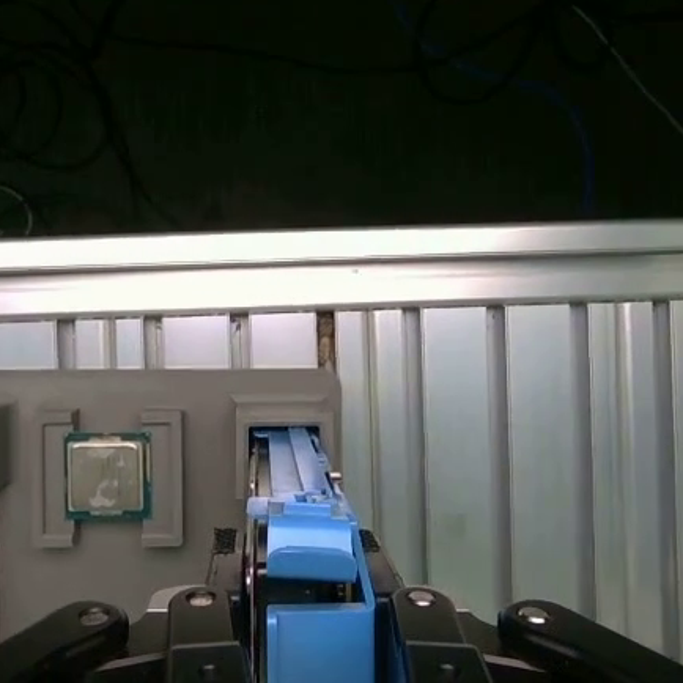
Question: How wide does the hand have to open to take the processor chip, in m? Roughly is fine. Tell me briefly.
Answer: Maybe 0.04 m.

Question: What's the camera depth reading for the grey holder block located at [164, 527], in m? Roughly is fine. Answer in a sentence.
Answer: It's roughly 0.27 m from the lens.

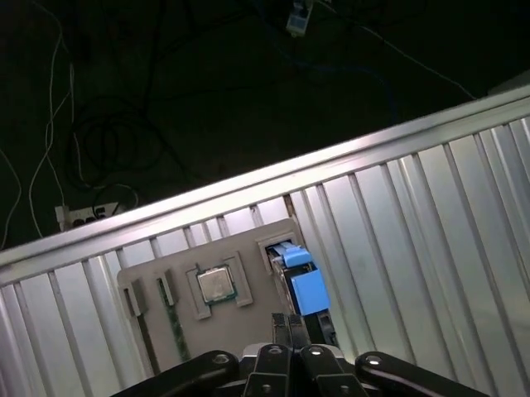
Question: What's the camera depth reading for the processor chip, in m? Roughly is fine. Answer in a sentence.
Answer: It's roughly 0.35 m from the lens.

